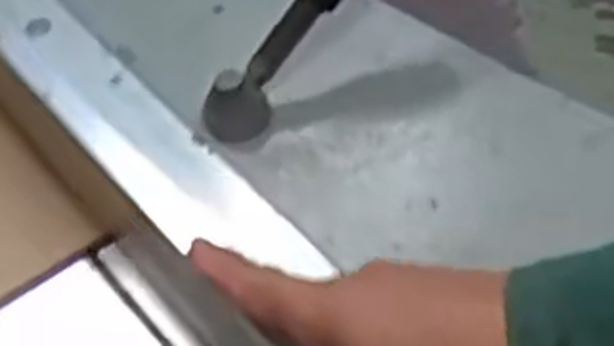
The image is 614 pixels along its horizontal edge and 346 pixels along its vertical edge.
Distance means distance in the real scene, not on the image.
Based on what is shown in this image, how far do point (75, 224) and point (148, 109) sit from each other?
0.252ft

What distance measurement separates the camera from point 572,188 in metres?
0.525

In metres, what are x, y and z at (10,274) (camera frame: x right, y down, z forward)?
(-0.144, 0.049, 0.608)

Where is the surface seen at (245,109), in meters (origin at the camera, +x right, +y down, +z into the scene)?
(-0.028, -0.029, 0.563)

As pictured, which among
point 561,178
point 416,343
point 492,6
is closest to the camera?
point 416,343

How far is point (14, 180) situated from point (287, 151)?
169 mm

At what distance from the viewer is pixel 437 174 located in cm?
53.8

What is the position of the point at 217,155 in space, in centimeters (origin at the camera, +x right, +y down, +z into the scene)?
(-4.1, -0.8, 56.4)

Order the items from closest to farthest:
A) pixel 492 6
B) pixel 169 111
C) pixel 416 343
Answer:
pixel 416 343, pixel 169 111, pixel 492 6

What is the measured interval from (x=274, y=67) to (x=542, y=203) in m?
0.140

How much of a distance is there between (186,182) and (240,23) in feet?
0.310

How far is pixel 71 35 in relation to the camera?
0.628m

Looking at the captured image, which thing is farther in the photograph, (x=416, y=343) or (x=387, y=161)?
(x=387, y=161)

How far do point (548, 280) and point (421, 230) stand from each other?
0.144 m

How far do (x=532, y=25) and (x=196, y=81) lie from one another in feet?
0.636

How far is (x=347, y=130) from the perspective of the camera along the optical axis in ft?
1.833

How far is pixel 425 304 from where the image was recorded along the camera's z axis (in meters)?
0.391

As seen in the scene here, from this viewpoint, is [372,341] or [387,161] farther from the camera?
[387,161]

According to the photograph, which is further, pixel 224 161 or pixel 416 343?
pixel 224 161

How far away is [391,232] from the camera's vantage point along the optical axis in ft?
1.723

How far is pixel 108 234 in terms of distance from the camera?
0.610 meters

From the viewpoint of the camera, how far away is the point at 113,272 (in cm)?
60.0

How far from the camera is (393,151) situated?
54.8 centimetres
